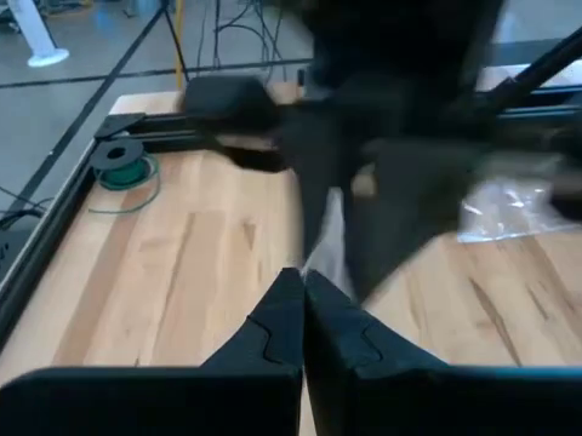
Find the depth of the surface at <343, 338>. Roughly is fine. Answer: 7 centimetres.
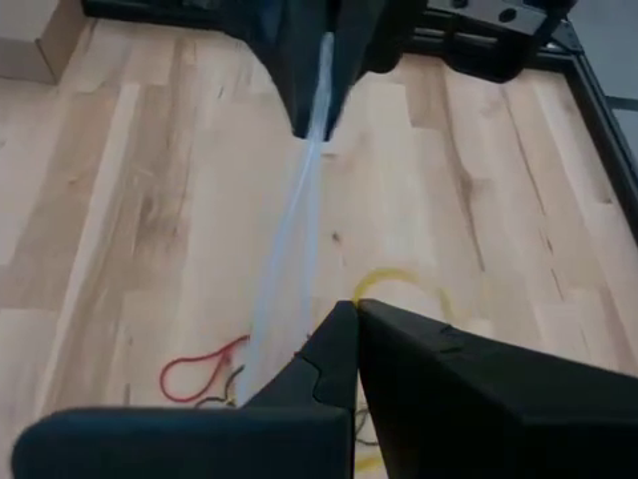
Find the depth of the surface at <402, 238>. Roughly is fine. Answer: 40 centimetres.
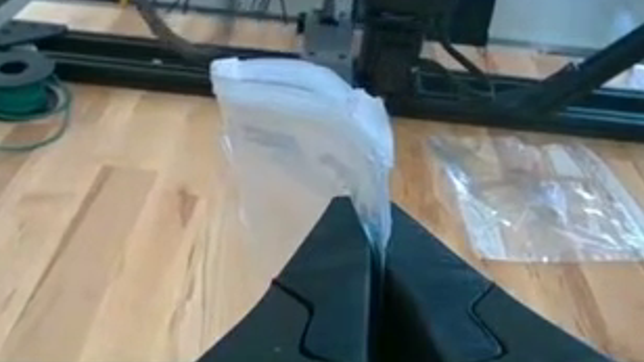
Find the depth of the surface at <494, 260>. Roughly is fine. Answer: 48 centimetres.
